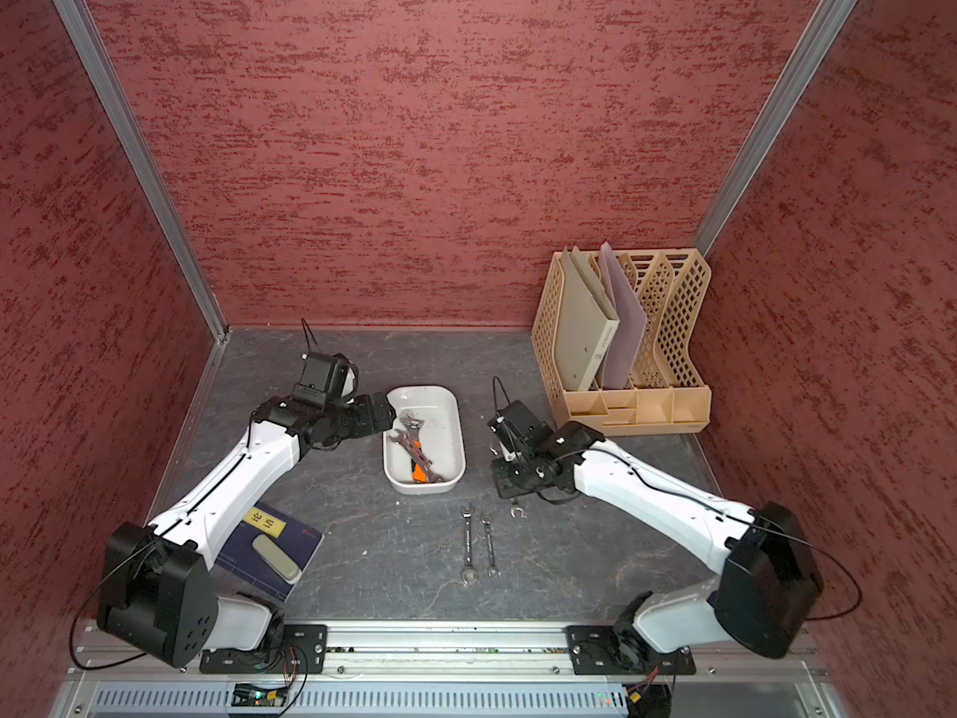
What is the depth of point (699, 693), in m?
0.727
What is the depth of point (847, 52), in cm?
70.9
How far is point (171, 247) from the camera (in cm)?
102.9
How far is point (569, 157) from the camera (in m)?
0.904
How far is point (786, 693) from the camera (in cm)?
73.9
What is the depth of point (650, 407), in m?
1.049
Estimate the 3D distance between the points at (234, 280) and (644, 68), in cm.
98.0
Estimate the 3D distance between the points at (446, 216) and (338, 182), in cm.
24.1
